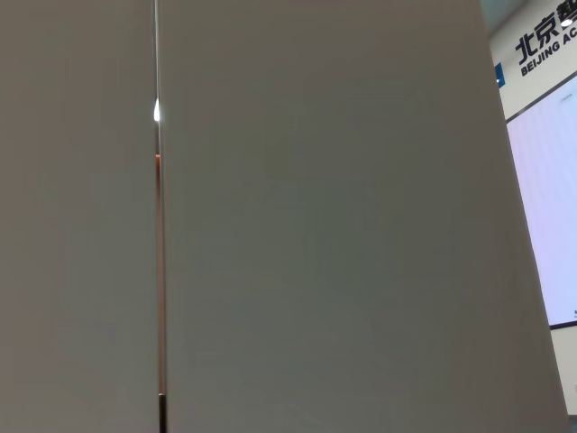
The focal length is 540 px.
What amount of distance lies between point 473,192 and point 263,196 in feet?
0.827

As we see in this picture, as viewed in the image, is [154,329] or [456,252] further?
[456,252]

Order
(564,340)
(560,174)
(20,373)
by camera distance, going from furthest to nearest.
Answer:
(560,174)
(564,340)
(20,373)

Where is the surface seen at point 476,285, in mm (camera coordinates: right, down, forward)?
(199, 74, 601)

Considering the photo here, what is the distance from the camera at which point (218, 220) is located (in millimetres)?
522

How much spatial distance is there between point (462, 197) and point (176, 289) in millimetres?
336

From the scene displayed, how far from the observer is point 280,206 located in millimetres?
547

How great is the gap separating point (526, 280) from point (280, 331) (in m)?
0.298

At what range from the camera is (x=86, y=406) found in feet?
1.461

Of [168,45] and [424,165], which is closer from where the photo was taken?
[168,45]

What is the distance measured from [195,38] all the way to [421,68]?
26.6 centimetres

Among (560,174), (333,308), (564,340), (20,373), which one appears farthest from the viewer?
(560,174)

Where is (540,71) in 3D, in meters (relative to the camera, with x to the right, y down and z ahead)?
(3.363, -2.002, 7.549)

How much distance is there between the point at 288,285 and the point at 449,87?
318mm

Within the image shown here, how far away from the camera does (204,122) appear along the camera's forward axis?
1.778 feet

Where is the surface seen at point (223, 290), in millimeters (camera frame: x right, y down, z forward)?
(-66, 67, 507)

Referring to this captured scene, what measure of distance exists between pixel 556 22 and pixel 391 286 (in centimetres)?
814.6

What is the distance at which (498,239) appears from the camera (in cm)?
62.5

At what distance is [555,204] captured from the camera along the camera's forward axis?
588.0cm

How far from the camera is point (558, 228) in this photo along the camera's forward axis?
5.701 metres

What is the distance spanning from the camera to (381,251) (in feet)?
1.877

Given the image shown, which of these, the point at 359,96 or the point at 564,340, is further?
the point at 564,340

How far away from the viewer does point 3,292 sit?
449 millimetres
